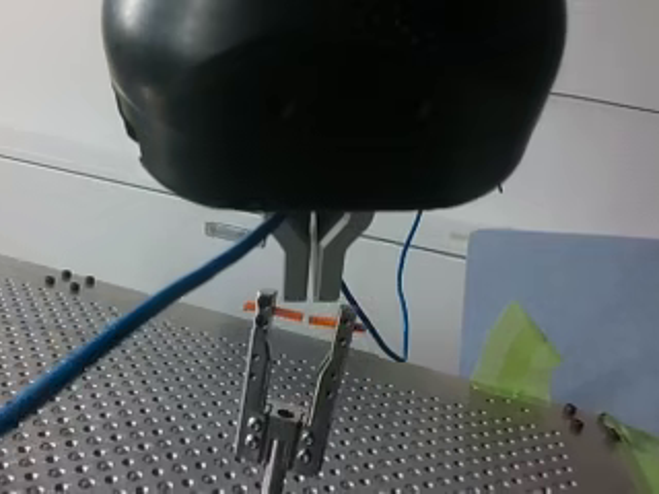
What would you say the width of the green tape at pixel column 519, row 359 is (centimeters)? 6.9 cm
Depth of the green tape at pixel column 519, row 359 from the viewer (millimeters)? 611 mm
